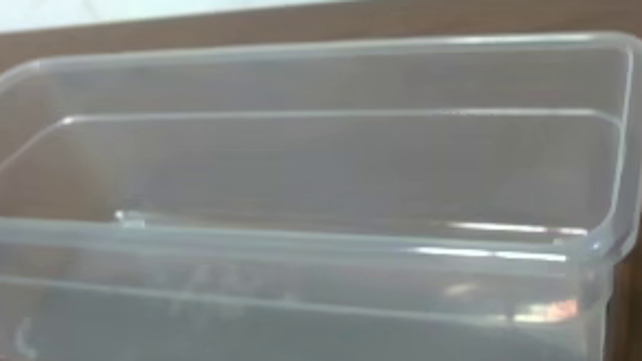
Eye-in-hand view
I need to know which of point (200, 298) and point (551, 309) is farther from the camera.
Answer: point (200, 298)
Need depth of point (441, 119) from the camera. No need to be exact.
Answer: about 31 centimeters
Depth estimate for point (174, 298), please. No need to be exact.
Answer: about 25 centimeters
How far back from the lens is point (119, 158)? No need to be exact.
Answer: about 38 centimeters
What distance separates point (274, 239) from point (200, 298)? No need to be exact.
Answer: about 5 centimeters
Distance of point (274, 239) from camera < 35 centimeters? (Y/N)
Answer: Y
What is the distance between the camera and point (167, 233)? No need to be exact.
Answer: about 23 centimeters
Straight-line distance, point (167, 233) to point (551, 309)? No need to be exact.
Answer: about 12 centimeters
